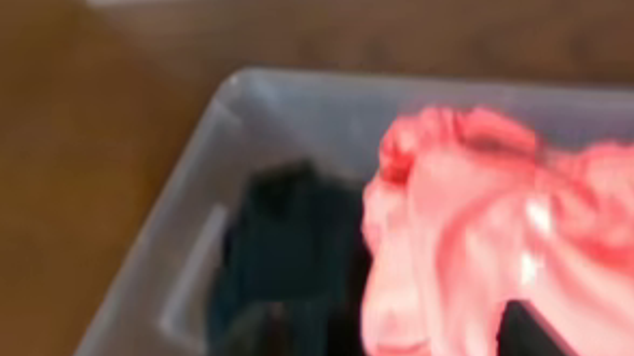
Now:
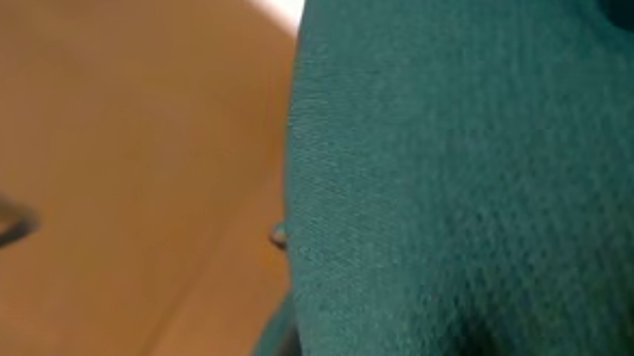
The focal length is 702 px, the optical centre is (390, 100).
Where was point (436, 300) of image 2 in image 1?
moved
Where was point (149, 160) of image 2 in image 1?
out of view
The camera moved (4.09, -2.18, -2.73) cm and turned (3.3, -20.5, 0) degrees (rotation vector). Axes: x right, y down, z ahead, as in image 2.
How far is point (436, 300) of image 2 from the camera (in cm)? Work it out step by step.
Same point in image 1: it moved, so can't triangulate
Depth: about 6.4 cm
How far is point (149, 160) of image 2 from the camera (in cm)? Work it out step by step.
Same point in image 1: out of view, so can't triangulate
Depth: about 107.1 cm
